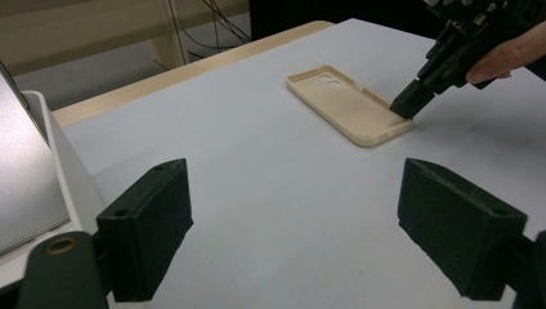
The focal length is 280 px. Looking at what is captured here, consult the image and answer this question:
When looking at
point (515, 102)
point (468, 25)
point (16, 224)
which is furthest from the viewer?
point (515, 102)

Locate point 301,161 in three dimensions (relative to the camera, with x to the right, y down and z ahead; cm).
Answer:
(3.0, 0.7, 28.8)

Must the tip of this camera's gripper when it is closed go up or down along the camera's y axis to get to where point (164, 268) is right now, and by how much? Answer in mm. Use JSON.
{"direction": "down", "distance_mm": 24}

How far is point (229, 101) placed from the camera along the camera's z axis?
0.380 meters

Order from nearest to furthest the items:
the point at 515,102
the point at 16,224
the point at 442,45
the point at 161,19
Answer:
the point at 16,224
the point at 442,45
the point at 515,102
the point at 161,19

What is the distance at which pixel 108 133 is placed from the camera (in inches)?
13.18

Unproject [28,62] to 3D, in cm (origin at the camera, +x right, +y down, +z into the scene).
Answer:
(-113.3, -43.0, 129.0)

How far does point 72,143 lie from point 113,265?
1.054 ft

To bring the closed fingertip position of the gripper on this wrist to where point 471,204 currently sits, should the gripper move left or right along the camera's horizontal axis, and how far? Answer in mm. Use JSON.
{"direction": "right", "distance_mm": 40}

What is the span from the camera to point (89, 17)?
4.351ft

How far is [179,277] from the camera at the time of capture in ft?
0.659

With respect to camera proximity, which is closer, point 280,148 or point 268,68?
point 280,148

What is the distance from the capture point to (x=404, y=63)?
442 millimetres

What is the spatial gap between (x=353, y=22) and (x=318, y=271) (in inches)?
21.77

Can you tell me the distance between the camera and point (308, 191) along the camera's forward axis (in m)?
0.259

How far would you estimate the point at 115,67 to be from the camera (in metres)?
2.067

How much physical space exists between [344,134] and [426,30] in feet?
3.112

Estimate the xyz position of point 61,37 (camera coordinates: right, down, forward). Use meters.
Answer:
(-0.999, -0.553, 1.308)

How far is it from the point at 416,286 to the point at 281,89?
0.291 meters

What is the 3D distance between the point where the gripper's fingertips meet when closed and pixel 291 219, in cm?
13.1

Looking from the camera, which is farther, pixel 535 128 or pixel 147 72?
pixel 147 72

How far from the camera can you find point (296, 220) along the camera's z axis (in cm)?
23.4

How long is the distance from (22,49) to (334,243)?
5.422ft

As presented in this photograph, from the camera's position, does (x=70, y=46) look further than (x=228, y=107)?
Yes

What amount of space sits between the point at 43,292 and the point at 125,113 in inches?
14.26

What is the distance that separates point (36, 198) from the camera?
0.233 meters

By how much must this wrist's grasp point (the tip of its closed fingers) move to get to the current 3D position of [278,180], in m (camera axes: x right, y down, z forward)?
(-0.004, 0.017, 0.155)
